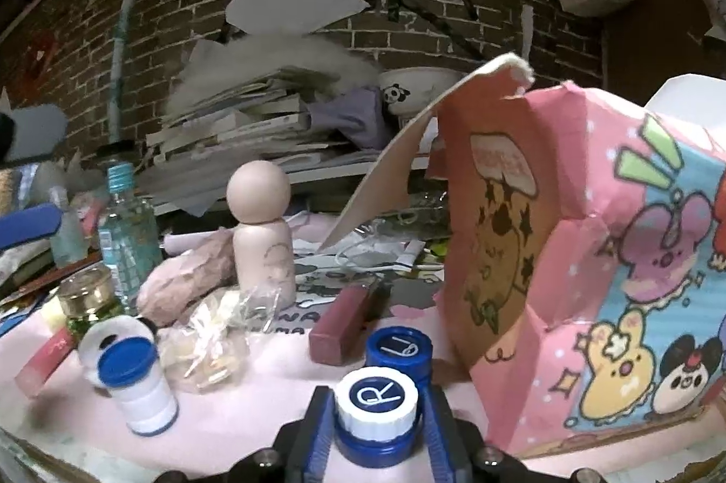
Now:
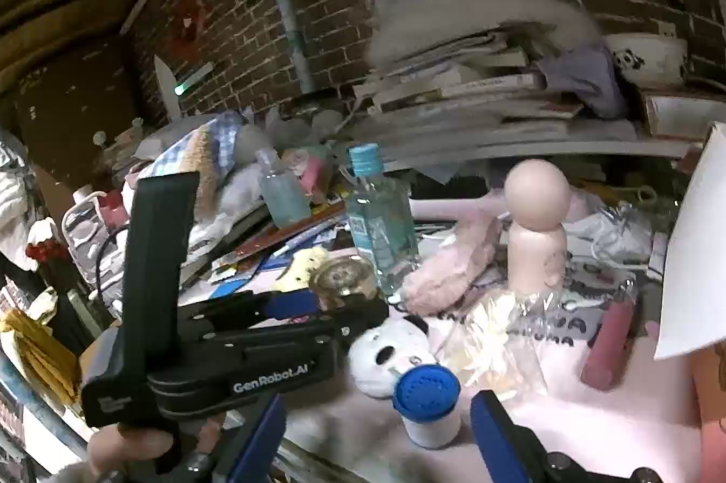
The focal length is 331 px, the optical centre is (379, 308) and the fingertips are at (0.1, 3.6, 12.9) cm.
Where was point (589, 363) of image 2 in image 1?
[313, 338]
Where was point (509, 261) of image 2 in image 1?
[237, 264]
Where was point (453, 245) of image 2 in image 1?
[187, 255]
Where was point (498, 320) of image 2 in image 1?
[220, 314]
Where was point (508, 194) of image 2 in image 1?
[228, 194]
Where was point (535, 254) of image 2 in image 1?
[255, 248]
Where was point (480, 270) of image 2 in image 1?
[216, 281]
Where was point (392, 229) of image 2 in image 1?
[139, 251]
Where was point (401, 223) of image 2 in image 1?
[149, 246]
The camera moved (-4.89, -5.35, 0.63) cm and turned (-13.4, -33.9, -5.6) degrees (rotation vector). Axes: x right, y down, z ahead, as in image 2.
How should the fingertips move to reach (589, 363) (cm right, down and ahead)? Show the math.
Same point in image 1: (313, 338)
Lens distortion: too large to triangulate
Estimated depth ≈ 15.0 cm
Right of the camera ≈ 11.3 cm
Down from the camera ≈ 3.0 cm
From the fingertips = (right, down, depth) − fingertips = (11.3, 3.0, 15.0) − (0.1, 3.6, 12.9) = (11.2, -0.6, 2.1) cm
Would closing now pinch that exact spot? no
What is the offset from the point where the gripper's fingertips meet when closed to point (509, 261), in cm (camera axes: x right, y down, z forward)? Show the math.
Same point in image 1: (237, 264)
Lens distortion: small
With the camera's turn undone = (237, 264) rotated by (13.4, 33.9, 5.6) degrees = (449, 180)
Shift in y = 180 − 261 = -81 px
Pixels from centre = 180 − 308 = -128 px
Depth = (focal length × move down − pixels from centre × move ahead) ÷ shift = (331 × (-5.35) − (-128) × 0.63) ÷ (-81) = (-1770.85 − (-80.64)) ÷ (-81) = -1690.21 ÷ (-81) = 20.9 cm
Right of the camera ≈ 8.7 cm
Down from the camera ≈ -3.1 cm
From the fingertips = (right, down, depth) − fingertips = (8.7, -3.1, 20.9) − (0.1, 3.6, 12.9) = (8.6, -6.7, 8.0) cm
Would closing now pinch that exact spot? no
